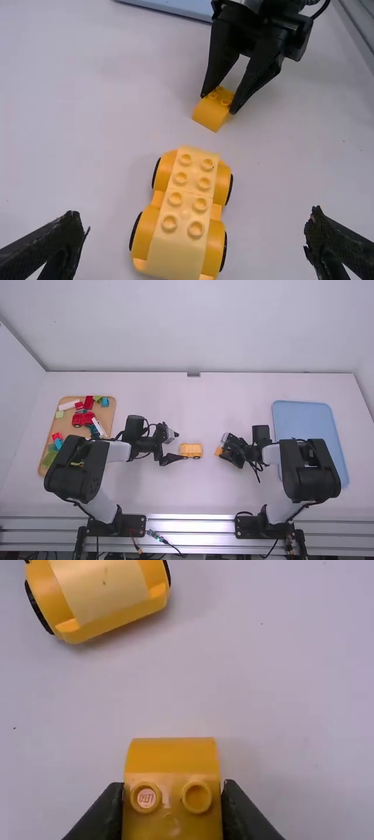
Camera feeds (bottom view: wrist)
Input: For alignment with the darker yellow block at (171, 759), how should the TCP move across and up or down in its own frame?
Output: left 1 mm, then up 16 mm
